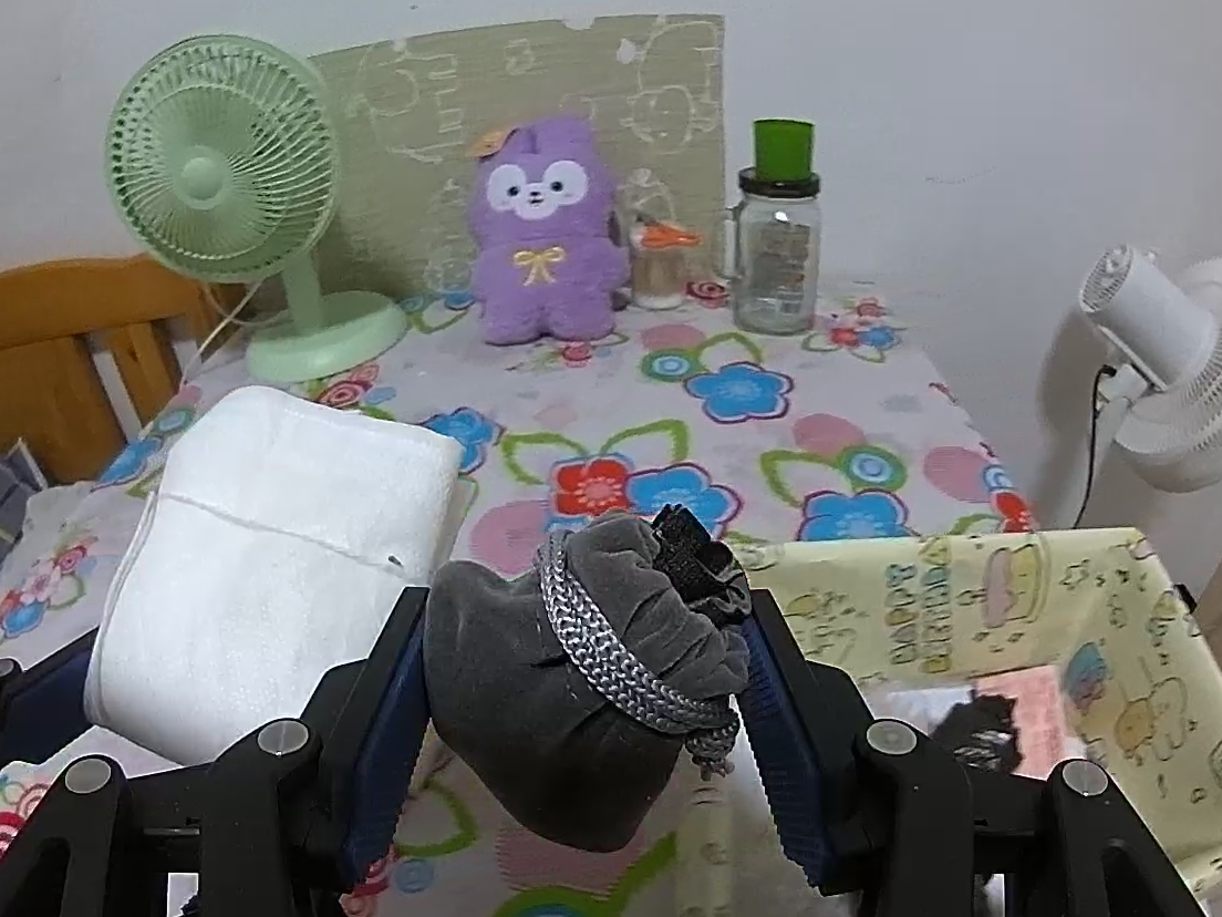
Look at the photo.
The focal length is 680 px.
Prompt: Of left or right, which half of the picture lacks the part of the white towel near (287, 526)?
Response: right

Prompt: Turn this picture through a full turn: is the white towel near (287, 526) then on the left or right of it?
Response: left

